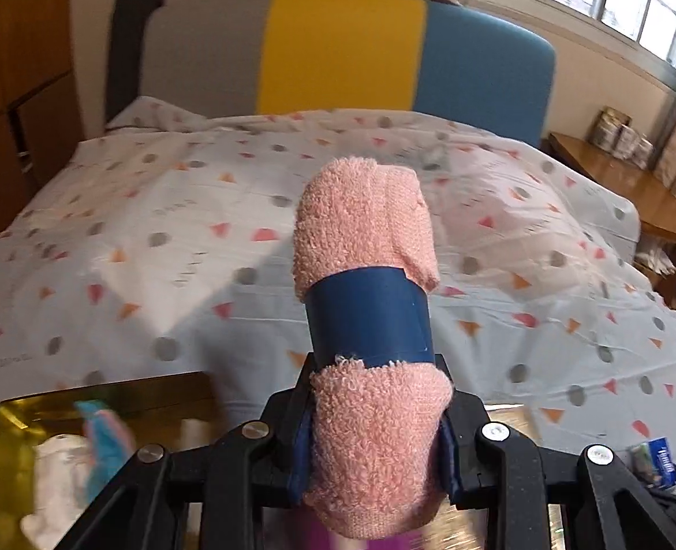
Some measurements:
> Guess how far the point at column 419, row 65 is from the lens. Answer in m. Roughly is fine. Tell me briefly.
The point at column 419, row 65 sits 0.72m from the camera.
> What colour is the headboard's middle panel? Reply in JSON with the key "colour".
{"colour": "yellow"}
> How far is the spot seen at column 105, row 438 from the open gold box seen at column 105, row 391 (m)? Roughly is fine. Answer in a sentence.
The Euclidean distance from the spot seen at column 105, row 438 to the open gold box seen at column 105, row 391 measures 0.07m.
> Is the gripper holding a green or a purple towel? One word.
Pink
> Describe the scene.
A black gripper holds a rolled towel with a band around it, above a bed covered by a sheet patterned with dots and triangles. An open, shiny box with a few items inside is at the lower left. Behind the bed are a padded headboard, a wooden surface and a window.
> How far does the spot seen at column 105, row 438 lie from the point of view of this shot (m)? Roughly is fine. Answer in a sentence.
The estimated depth of the spot seen at column 105, row 438 from the camera is 0.21m.
